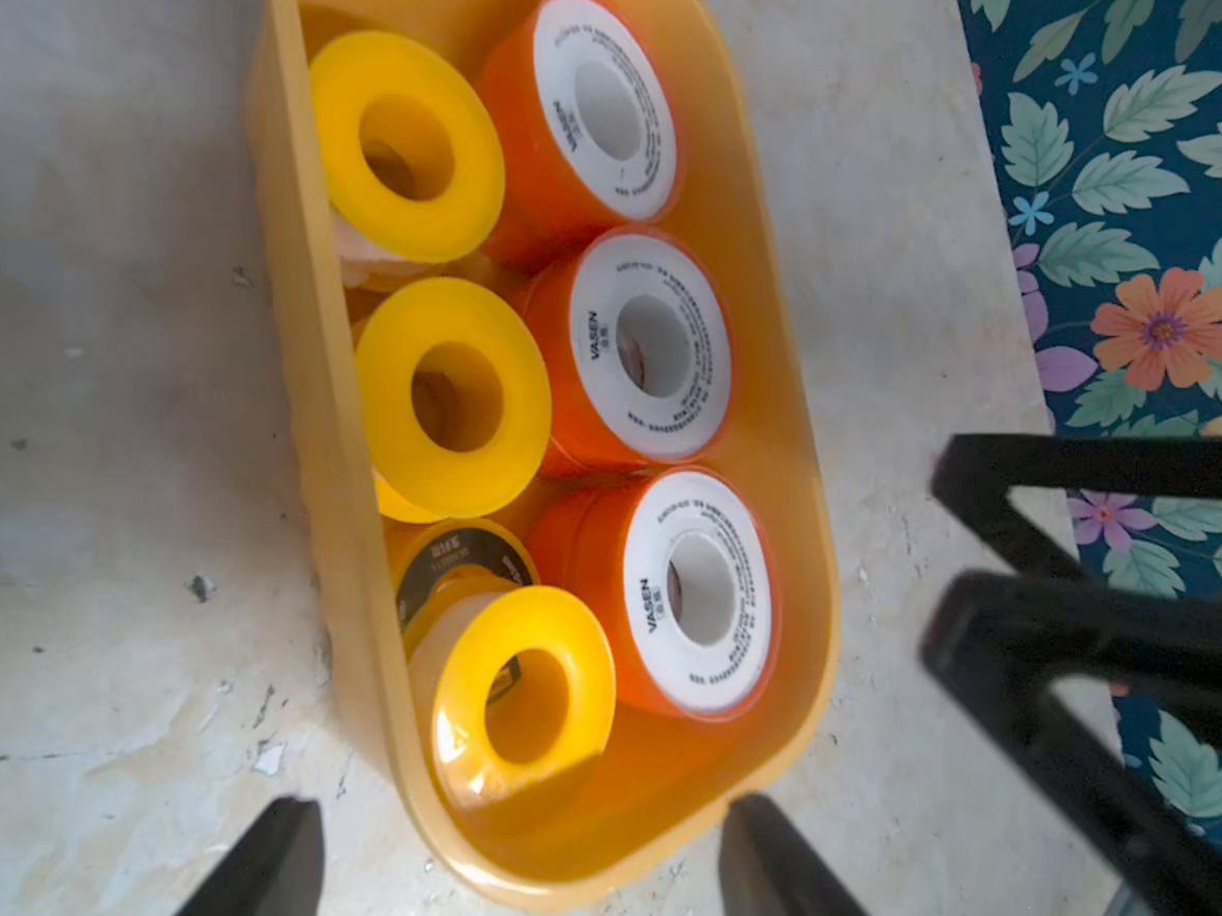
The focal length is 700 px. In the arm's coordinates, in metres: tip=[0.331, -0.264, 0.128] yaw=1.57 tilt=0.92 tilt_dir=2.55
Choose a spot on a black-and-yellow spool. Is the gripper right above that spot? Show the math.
Black-and-yellow spool: at (464, 558)
Where the gripper would land: (385, 772)
Gap right in the picture ~ 0.036 m
Gap up in the picture ~ 0.042 m
Picture right, in the arm's axes = (cos(yaw), sin(yaw)) = (cos(1.57), sin(1.57)) = (0.001, 1.000)
Picture up, in the arm's axes = (-sin(yaw), cos(yaw)) = (-1.000, 0.001)
Move = gap right * picture right + gap up * picture up = 0.036 * (0.001, 1.000) + 0.042 * (-1.000, 0.001) = (-0.042, 0.036) m
Target = tip + move = (0.331, -0.264) + (-0.042, 0.036) = (0.289, -0.228) m
Length of the move = sqrt((-0.042)**2 + 0.036**2) = 0.055 m
Lined up (within 0.02 m)? 0.055 >= 0.02, so no
